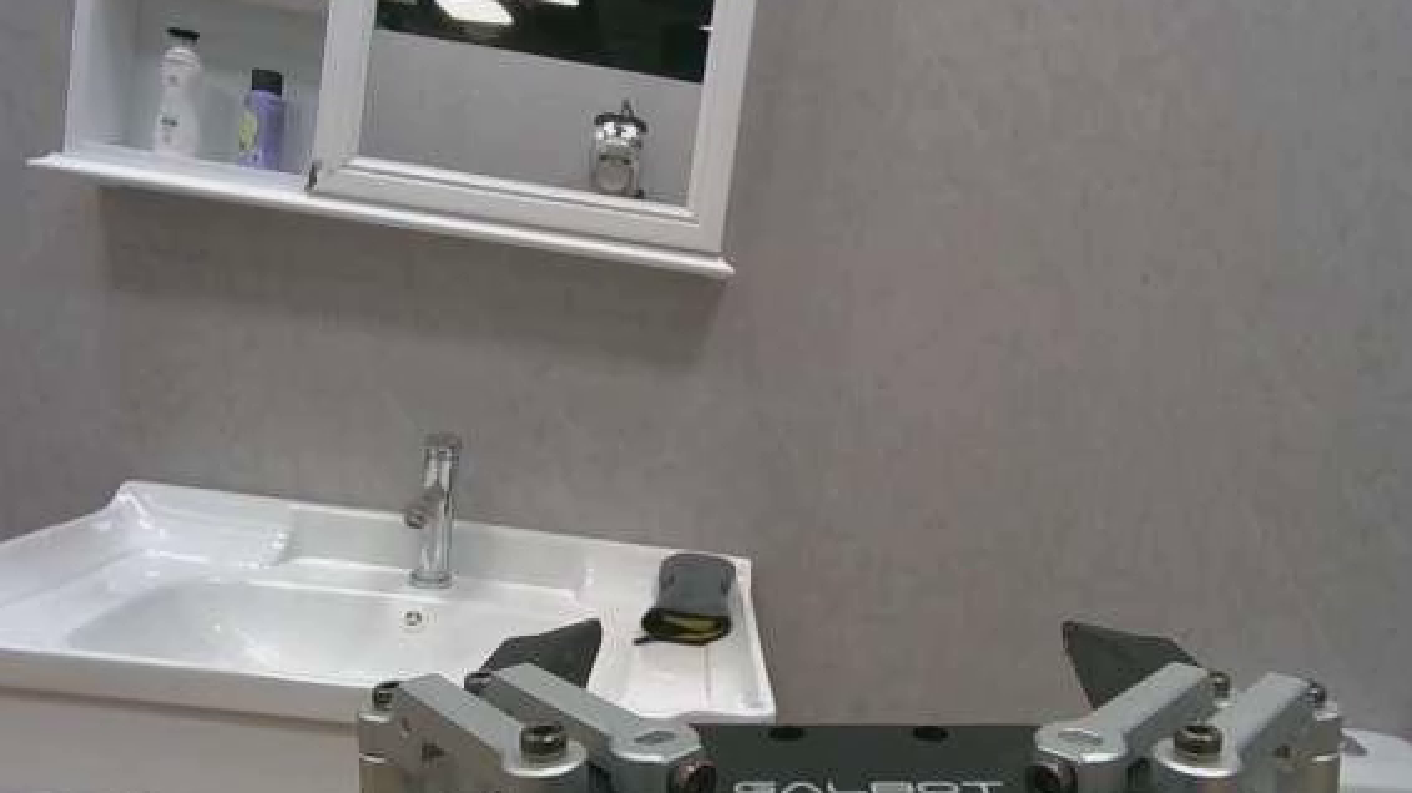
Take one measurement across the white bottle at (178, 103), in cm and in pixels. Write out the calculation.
Actual size ≈ 14.0 cm
Opposite edges: (175, 152), (183, 28)
Apparent size = √((183 − 175)² + (152 − 28)²) = 124 px
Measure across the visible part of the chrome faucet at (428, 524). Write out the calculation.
Actual size ≈ 18.8 cm
Opposite edges: (425, 587), (434, 435)
Apparent size = √((434 − 425)² + (587 − 435)²) = 152 px
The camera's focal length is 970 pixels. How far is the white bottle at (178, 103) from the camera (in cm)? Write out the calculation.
Depth = focal length × actual size / apparent size = 970 × 14.0 / 124 = 109.5 cm
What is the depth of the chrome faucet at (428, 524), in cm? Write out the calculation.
Depth = focal length × actual size / apparent size = 970 × 18.8 / 152 = 120.0 cm
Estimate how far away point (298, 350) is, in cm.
120.1
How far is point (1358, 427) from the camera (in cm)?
127.6
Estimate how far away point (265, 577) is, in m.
1.13
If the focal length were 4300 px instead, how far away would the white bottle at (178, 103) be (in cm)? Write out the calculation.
Depth = focal length × actual size / apparent size = 4300 × 14.0 / 124 = 485.5 cm
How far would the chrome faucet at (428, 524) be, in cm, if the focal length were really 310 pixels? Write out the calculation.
Depth = focal length × actual size / apparent size = 310 × 18.8 / 152 = 38.3 cm
